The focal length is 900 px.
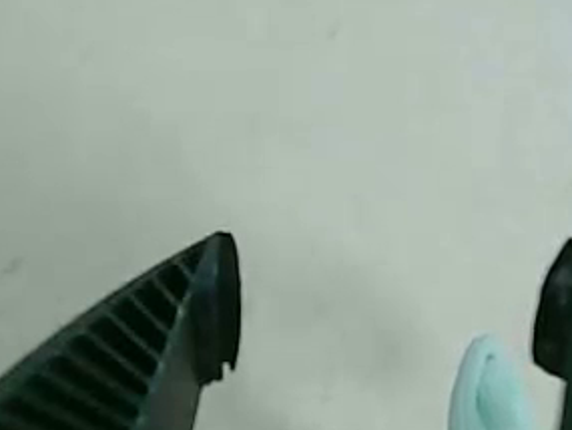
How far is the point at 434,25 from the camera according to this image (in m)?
0.291

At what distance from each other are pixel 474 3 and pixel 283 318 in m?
0.119

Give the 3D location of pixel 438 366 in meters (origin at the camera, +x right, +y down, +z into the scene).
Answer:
(0.045, 0.045, 0.272)

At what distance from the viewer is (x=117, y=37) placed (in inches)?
11.81

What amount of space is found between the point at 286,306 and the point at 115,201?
0.064 metres

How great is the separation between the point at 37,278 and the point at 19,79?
67 millimetres

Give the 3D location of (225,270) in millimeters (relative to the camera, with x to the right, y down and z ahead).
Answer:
(-9, 8, 133)

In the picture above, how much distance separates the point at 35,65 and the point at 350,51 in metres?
0.105

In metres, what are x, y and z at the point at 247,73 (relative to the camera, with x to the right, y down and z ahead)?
(-0.013, -0.046, 0.294)

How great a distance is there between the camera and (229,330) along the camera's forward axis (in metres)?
0.134

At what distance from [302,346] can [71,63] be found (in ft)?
0.395

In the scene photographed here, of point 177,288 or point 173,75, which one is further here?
point 173,75

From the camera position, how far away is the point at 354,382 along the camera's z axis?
27.4cm

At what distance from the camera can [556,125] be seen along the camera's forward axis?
28.2 cm

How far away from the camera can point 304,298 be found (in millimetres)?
279

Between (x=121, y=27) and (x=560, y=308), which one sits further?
(x=121, y=27)

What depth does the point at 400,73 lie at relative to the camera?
0.948 ft

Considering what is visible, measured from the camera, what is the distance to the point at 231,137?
0.952 ft

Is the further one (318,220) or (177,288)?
(318,220)

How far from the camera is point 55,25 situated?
30.3cm

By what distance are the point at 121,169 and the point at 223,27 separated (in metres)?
0.058
